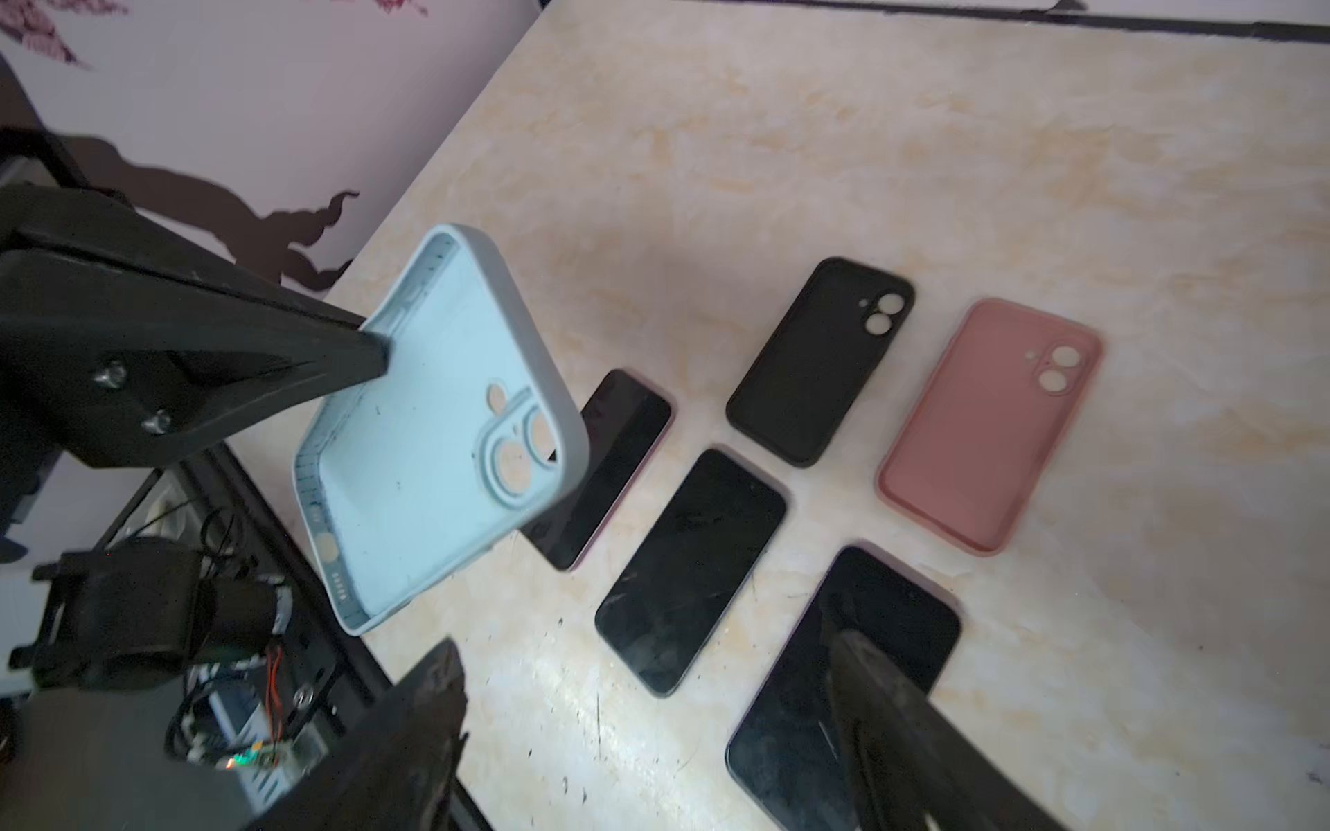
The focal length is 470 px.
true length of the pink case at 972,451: 0.153 m.
